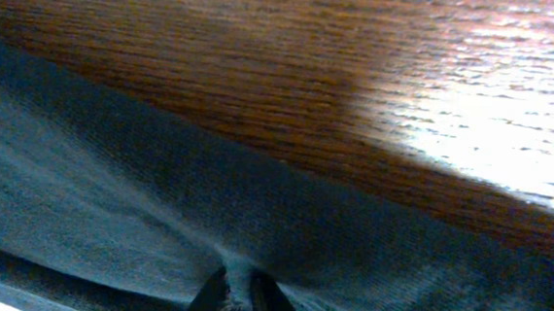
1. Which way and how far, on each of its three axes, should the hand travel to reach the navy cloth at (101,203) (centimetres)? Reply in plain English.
3.9 cm left, 2.6 cm up and 0.5 cm forward from the fingertips.
